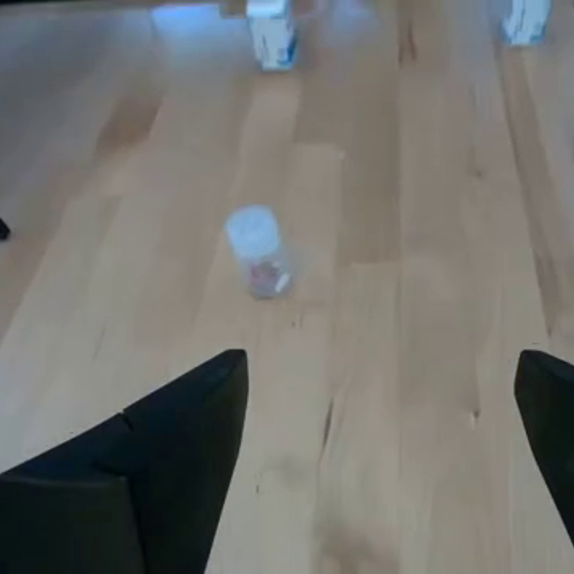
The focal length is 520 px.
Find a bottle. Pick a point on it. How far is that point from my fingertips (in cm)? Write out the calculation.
Where the fingertips would meet: at (381, 381), depth ≈ 11.0 cm
Bottle: at (252, 225), depth ≈ 32.6 cm
Forward = object depth - fingertip depth = 32.6 - 11.0 = 21.6 cm
Right of the fingertips ≈ -6.1 cm
Down from the fingertips ≈ -6.1 cm
Total distance = √(forward² + right² + down²) = √(21.6² + (-6.1)² + (-6.1)²) = 23.3 cm
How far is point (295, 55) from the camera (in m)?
0.537
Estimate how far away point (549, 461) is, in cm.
9.1
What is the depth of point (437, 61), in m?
0.509
